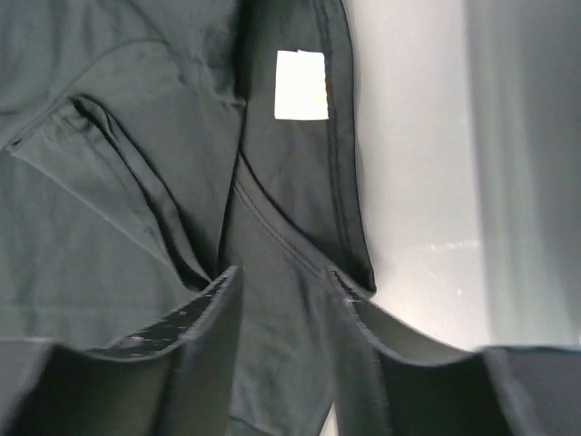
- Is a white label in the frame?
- yes
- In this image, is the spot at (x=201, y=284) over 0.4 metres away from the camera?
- no
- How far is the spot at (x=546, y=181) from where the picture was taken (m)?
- I'd say 0.156 metres.
